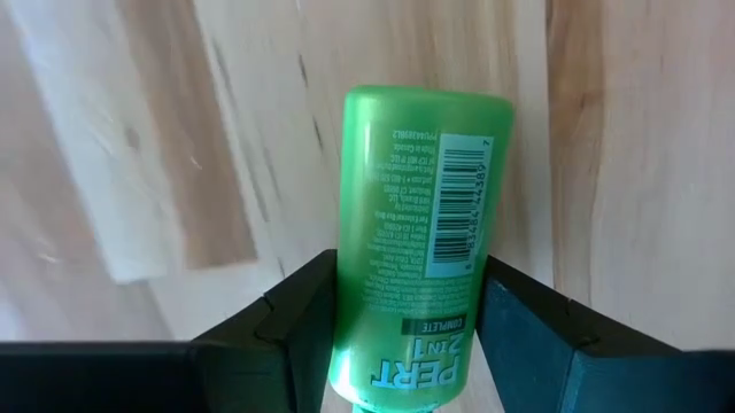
the small green bottle near (415, 230) depth from viewpoint (cm) = 8.0
point-to-point distance the small green bottle near (415, 230)–the spot at pixel (89, 117) (cm) = 9.3
real distance the spot at pixel (229, 72) to the spot at pixel (238, 260) (cm) = 5.4
nearer of the spot at pixel (702, 64) and the spot at pixel (450, 283) = spot at pixel (450, 283)
camera range to the spot at pixel (473, 386) (cm) = 12.7
distance from camera to the spot at pixel (89, 117) (cm) = 10.0
